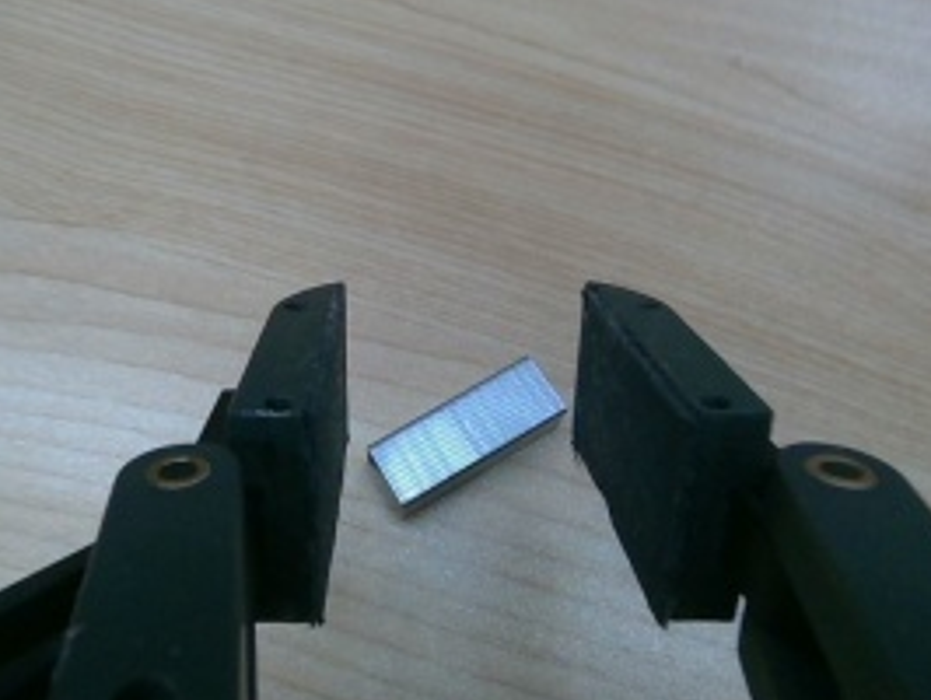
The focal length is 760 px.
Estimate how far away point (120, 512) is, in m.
0.06
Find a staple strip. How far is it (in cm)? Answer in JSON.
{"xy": [467, 432], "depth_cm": 13.4}
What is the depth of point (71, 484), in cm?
13.9
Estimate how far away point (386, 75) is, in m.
0.18
